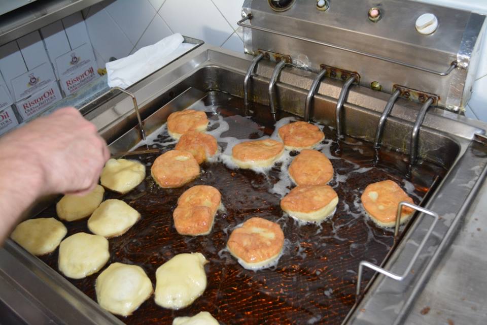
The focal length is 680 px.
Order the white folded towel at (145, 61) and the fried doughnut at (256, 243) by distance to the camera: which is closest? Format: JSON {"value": "fried doughnut"}
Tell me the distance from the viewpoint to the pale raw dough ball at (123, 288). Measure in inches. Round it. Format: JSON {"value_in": 42}
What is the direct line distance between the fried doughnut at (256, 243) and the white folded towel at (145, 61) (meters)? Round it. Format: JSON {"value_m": 0.56}
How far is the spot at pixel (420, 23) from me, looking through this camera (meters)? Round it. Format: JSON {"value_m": 1.16}
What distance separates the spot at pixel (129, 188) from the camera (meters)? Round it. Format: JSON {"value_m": 1.26}
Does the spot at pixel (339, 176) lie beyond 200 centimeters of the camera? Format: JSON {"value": false}
